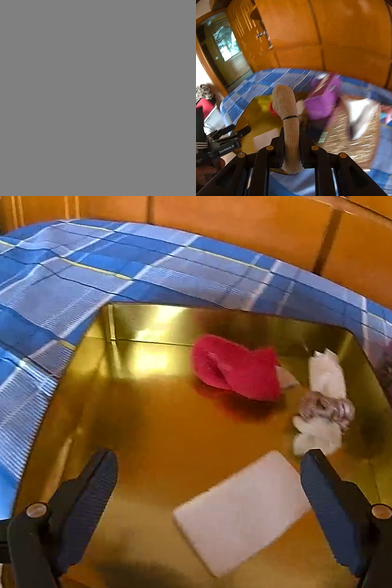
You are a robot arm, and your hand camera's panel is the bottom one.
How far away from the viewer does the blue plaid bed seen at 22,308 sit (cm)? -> Maybe 34.1 cm.
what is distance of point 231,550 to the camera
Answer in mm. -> Somewhere near 171 mm.
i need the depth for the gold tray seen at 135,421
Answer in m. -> 0.253 m.
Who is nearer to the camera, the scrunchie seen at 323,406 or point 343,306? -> The scrunchie seen at 323,406.
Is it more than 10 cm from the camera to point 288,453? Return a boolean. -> True
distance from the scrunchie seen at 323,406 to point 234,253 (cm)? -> 37.5 cm
